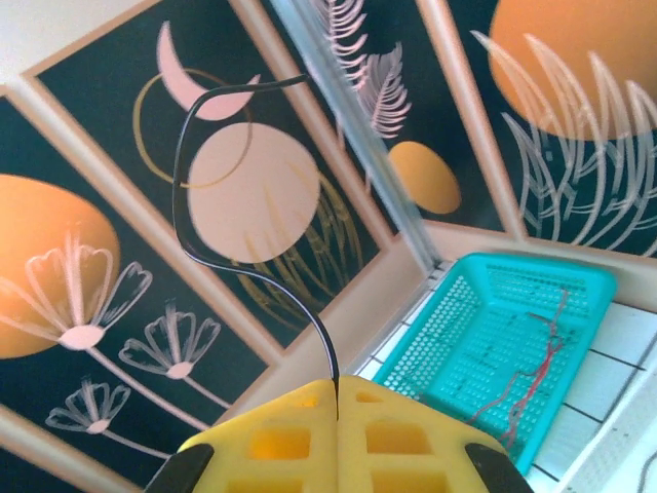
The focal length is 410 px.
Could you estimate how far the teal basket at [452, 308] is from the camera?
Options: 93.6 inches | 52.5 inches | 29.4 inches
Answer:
29.4 inches
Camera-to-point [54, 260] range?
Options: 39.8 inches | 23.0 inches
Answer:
23.0 inches
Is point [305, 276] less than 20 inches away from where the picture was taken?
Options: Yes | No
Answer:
No
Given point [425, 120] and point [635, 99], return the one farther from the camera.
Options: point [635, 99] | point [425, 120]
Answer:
point [425, 120]
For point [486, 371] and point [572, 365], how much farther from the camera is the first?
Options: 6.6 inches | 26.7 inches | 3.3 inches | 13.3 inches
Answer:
6.6 inches
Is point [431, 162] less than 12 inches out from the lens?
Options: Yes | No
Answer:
No
